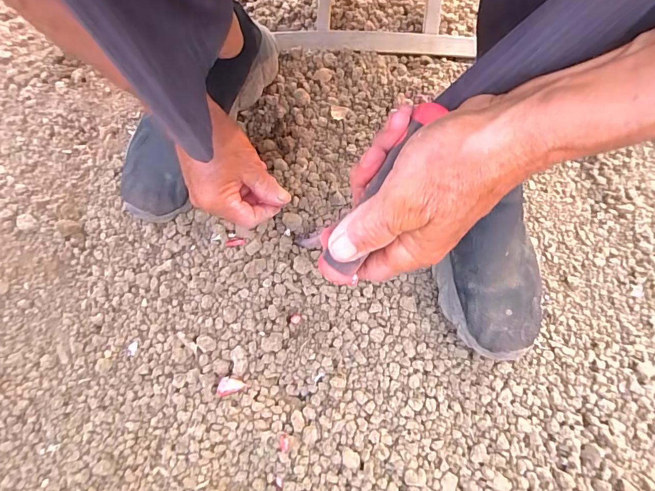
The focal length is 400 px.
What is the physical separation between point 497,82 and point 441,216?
83 millimetres

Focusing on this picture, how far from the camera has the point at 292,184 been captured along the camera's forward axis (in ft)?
1.532

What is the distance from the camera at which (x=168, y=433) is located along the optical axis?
398 mm

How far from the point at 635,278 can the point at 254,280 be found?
1.389ft

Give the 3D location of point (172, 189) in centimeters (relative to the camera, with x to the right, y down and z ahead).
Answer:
(-16.8, -6.0, 43.2)

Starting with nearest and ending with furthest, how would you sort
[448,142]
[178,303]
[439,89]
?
[448,142], [178,303], [439,89]

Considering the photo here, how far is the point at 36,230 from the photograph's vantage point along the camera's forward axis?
451 millimetres

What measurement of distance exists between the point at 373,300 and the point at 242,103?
28.5 centimetres

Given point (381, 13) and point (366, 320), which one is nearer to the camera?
point (366, 320)

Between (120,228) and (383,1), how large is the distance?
0.467m

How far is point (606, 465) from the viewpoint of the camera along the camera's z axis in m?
0.385

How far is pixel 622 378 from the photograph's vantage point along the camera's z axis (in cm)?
40.4

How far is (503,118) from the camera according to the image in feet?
0.589

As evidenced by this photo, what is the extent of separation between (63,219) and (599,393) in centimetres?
60.4

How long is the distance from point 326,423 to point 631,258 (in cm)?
38.4

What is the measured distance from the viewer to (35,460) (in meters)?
0.391

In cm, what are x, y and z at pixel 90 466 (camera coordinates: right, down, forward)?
(-22.8, 21.3, 38.4)

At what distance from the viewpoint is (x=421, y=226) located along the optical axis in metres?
0.200

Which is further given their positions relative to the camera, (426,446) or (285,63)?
(285,63)

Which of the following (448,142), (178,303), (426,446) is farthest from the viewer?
(178,303)

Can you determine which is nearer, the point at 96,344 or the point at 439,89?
the point at 96,344

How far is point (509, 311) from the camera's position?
376 mm

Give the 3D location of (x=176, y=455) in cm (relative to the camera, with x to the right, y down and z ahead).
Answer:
(-14.8, 20.6, 39.1)
